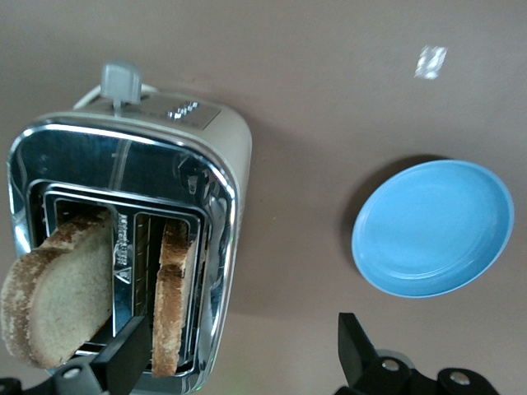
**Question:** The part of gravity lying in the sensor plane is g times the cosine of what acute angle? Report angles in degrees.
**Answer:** 66

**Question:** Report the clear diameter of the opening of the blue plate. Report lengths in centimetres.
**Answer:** 19

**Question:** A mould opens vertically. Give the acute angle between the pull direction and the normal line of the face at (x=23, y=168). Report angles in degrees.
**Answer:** 7

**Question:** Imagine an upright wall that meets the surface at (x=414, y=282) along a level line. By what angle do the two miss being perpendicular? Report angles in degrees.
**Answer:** 21

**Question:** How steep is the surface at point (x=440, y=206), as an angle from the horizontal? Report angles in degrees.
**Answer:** 3

